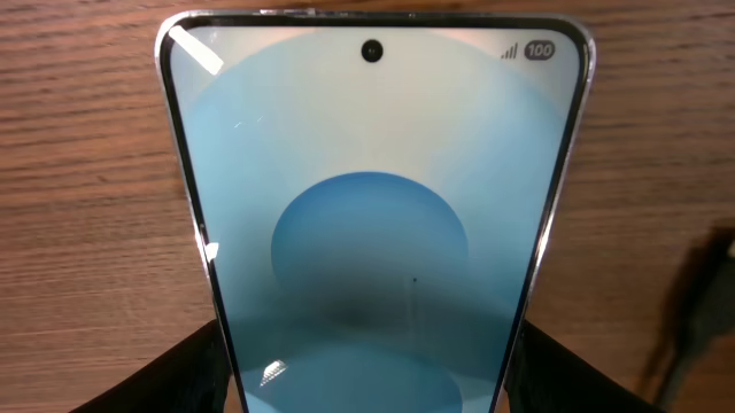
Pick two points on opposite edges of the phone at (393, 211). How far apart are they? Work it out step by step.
Actual span ≈ 6.9 cm
Edges: (192, 211), (552, 211)
Span in pixels = 552 − 192 = 360 px
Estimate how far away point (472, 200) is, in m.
0.070
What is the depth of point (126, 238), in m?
0.105
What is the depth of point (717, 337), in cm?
11.2
